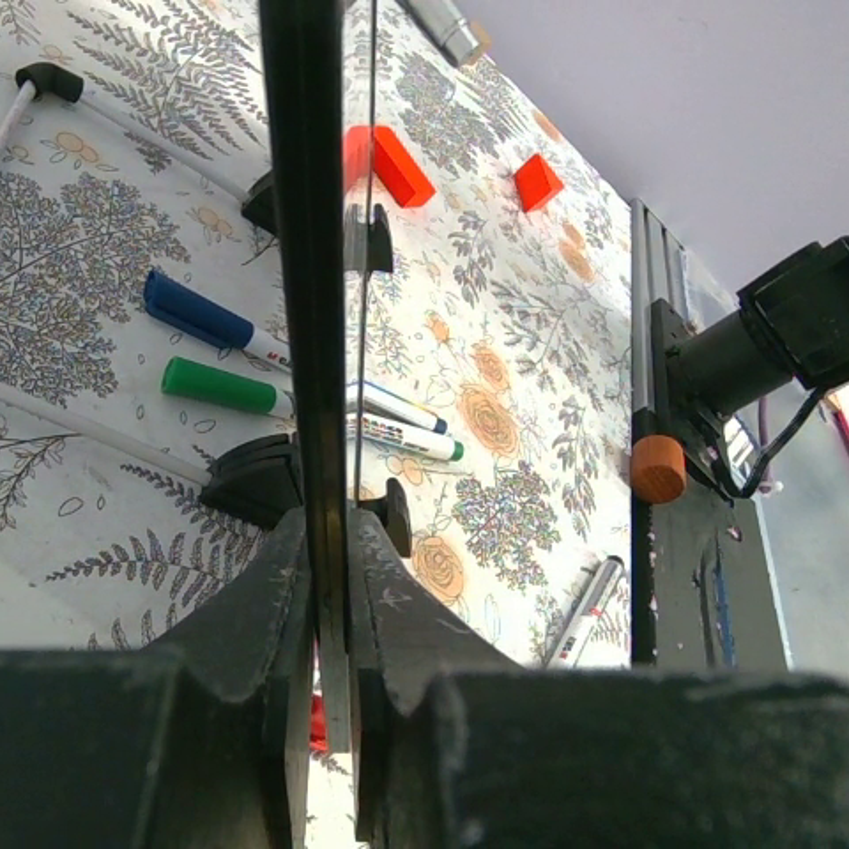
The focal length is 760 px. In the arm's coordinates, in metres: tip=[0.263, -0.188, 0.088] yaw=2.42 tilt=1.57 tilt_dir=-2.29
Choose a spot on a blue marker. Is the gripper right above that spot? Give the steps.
Blue marker: pixel (193, 313)
Going straight down, the gripper lands at: (146, 665)
Offset right in the picture ≈ -0.009 m (measured in the arm's xy plane; from this camera angle, the point appears right of the landing spot)
Offset up in the picture ≈ 0.124 m
Picture right, in the arm's axes = (cos(yaw), sin(yaw)) = (cos(2.42), sin(2.42)) = (-0.751, 0.661)
Picture up, in the arm's axes = (-sin(yaw), cos(yaw)) = (-0.661, -0.751)
Move = offset right × picture right + offset up × picture up = -0.009 × (-0.751, 0.661) + 0.124 × (-0.661, -0.751) = (-0.075, -0.099) m
New position = tip + move = (0.263, -0.188) + (-0.075, -0.099) = (0.188, -0.287) m
Distance to move = √((-0.075)² + (-0.099)²) = 0.124 m
Lined up (within 0.02 m)? 0.124 ≥ 0.02, so no
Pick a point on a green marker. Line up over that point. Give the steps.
Green marker: pixel (197, 381)
Going straight down, the gripper lands at: (146, 665)
Offset right in the picture ≈ -0.003 m
Offset up in the picture ≈ 0.096 m
Picture right, in the arm's axes = (cos(yaw), sin(yaw)) = (cos(2.42), sin(2.42)) = (-0.751, 0.661)
Picture up, in the arm's axes = (-sin(yaw), cos(yaw)) = (-0.661, -0.751)
Move = offset right × picture right + offset up × picture up = -0.003 × (-0.751, 0.661) + 0.096 × (-0.661, -0.751) = (-0.061, -0.074) m
New position = tip + move = (0.263, -0.188) + (-0.061, -0.074) = (0.202, -0.262) m
Distance to move = √((-0.061)² + (-0.074)²) = 0.096 m
Lined up before the move (within 0.02 m)? 0.096 ≥ 0.02, so no
